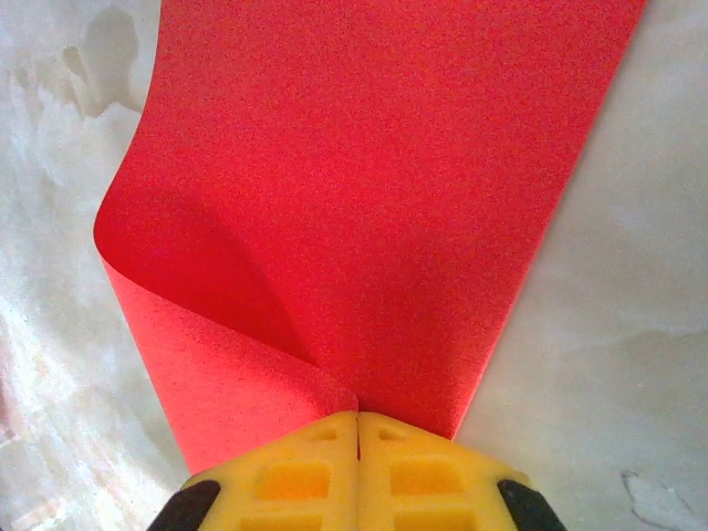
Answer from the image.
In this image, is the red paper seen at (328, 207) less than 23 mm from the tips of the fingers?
Nope.

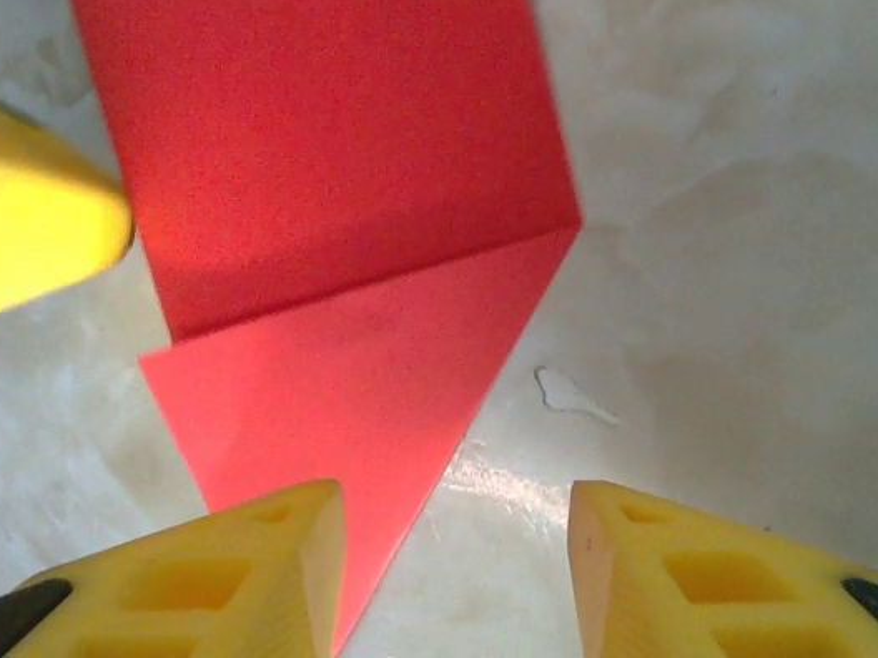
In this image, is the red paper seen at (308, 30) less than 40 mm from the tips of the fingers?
Nope.

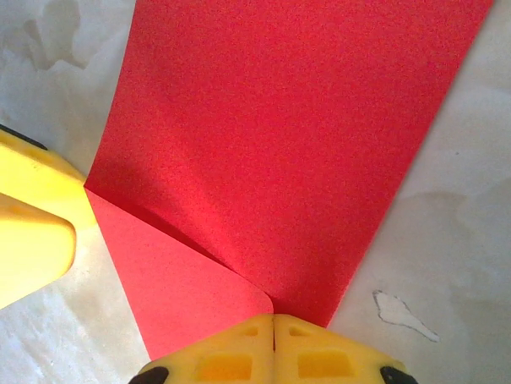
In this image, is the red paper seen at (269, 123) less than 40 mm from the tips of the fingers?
Nope.

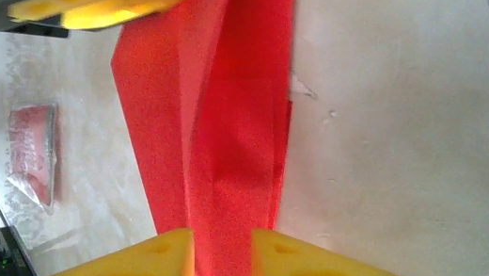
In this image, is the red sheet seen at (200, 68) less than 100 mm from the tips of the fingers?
Yep.

